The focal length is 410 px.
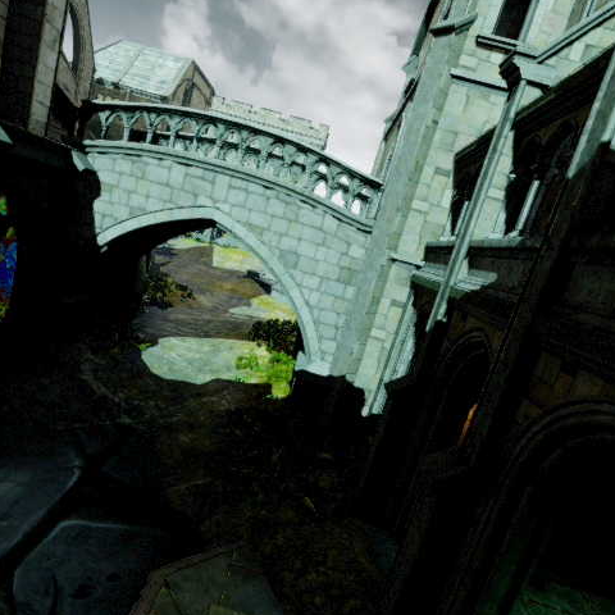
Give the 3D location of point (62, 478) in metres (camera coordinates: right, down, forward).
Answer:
(-4.93, 3.42, 7.88)

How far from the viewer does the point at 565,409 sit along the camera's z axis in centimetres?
442

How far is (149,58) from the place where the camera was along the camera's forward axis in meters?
47.2

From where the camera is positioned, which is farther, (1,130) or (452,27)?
(452,27)

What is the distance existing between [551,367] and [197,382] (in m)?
11.0

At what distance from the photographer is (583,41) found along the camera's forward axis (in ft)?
24.4

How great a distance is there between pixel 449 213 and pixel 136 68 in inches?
1923

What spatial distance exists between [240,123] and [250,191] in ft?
6.13

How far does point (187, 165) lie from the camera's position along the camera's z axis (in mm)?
11483

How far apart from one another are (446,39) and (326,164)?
159 inches

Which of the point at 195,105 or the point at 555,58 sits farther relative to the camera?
the point at 195,105

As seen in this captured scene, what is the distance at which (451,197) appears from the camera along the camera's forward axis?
1102cm

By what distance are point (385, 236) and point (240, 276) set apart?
28379mm

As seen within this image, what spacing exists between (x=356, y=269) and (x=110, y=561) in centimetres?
876

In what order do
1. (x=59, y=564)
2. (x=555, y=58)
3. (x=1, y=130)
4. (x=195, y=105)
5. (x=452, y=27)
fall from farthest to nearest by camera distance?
(x=195, y=105)
(x=452, y=27)
(x=1, y=130)
(x=555, y=58)
(x=59, y=564)

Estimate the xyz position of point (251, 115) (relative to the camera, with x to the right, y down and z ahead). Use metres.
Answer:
(-6.59, -22.19, 47.42)

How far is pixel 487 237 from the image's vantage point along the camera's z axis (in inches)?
310

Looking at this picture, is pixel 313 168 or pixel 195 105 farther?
pixel 195 105

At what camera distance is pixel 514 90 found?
781cm

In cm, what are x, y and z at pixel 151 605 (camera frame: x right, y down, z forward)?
(-222, 422, 563)

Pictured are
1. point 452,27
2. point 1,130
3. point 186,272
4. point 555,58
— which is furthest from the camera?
point 186,272

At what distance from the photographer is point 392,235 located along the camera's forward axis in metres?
11.1

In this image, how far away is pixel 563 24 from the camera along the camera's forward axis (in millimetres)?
10507
